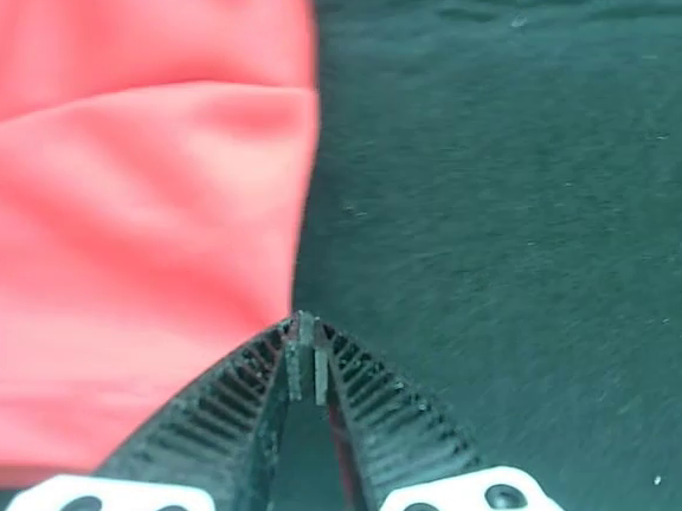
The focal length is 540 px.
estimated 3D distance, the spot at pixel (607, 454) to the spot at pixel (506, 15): 5.9 inches
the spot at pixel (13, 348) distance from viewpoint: 5.3 inches
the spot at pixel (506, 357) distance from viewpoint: 7.0 inches
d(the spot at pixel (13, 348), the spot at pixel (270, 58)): 4.0 inches
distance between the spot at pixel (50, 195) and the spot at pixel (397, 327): 4.1 inches
